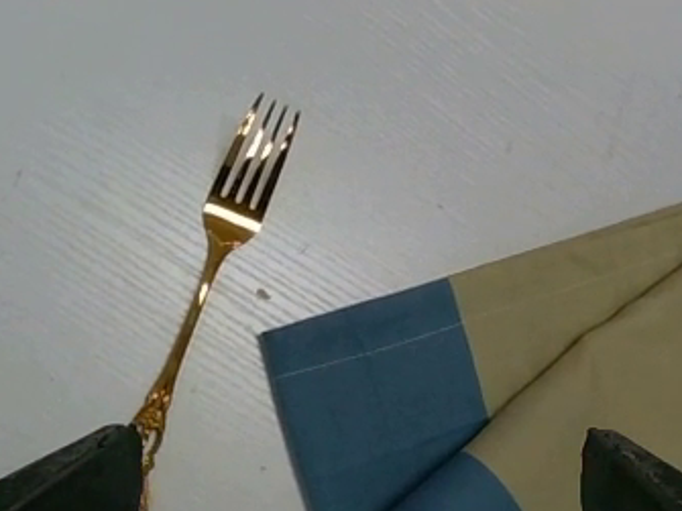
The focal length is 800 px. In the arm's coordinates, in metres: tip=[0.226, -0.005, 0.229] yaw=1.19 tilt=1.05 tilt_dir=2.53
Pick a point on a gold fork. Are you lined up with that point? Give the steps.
Gold fork: at (235, 206)
Where the gripper would land, going straight down: (190, 448)
Gap right in the picture ≈ 0.016 m
Gap up in the picture ≈ 0.110 m
Picture right, in the arm's axes = (cos(yaw), sin(yaw)) = (cos(1.19), sin(1.19)) = (0.372, 0.928)
Picture up, in the arm's axes = (-sin(yaw), cos(yaw)) = (-0.928, 0.372)
Move = gap right * picture right + gap up * picture up = 0.016 * (0.372, 0.928) + 0.110 * (-0.928, 0.372) = (-0.096, 0.056) m
New position = tip + move = (0.226, -0.005) + (-0.096, 0.056) = (0.130, 0.051) m
Distance to move = sqrt((-0.096)^2 + 0.056^2) = 0.111 m
Lined up (within 0.02 m)? 0.111 >= 0.02, so no
